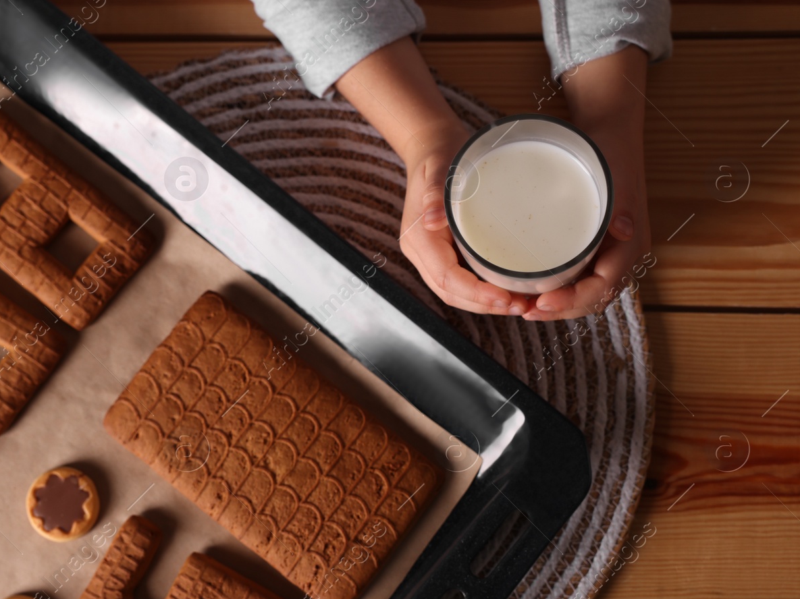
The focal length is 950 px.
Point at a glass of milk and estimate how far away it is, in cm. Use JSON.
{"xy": [530, 203], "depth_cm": 38.2}
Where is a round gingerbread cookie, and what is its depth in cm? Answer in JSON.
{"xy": [63, 504], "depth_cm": 45.8}
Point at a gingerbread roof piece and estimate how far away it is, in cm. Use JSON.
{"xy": [273, 451], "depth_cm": 45.1}
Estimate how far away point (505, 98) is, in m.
0.50
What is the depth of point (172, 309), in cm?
47.8
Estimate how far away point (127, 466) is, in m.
0.47
